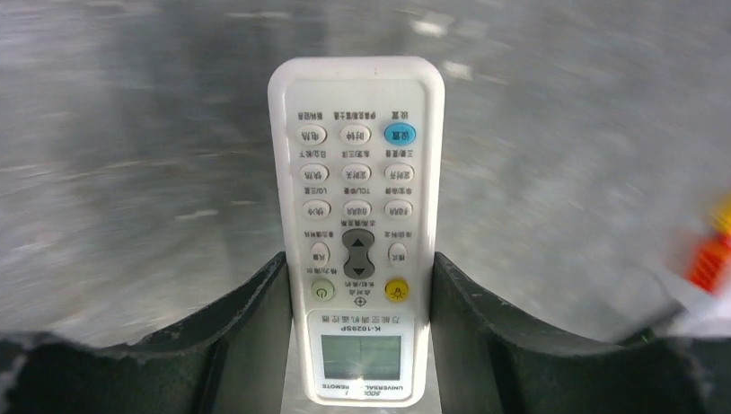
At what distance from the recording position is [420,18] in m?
0.157

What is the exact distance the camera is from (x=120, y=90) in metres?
0.121

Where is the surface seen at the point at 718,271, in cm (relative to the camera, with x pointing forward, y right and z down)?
(44.3, 40.8, 7.5)

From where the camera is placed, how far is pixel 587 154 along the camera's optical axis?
0.260 m

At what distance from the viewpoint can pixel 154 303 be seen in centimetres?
16.0

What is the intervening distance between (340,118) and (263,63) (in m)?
0.050

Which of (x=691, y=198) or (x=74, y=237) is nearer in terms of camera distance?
(x=74, y=237)

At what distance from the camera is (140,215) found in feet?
0.463

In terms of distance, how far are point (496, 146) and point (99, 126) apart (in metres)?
0.181

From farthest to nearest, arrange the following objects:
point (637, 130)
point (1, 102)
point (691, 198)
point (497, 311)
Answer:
point (691, 198), point (637, 130), point (1, 102), point (497, 311)

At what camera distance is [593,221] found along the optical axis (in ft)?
1.014

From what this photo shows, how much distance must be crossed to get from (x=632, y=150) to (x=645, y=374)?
30.7cm

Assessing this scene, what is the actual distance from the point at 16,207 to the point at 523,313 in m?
0.152

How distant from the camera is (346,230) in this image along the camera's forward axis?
119 millimetres

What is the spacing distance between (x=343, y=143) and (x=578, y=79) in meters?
0.178

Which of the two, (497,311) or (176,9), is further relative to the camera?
(176,9)

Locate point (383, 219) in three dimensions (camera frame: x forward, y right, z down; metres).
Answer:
(0.118, 0.006, 0.004)

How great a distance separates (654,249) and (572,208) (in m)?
0.197

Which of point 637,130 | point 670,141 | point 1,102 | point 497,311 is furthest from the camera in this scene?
point 670,141

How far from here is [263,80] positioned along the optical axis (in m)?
0.140

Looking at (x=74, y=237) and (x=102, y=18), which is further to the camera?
(x=74, y=237)

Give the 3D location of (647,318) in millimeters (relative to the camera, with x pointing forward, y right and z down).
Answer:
(498, 367, 145)

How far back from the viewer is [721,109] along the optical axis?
32.6 cm
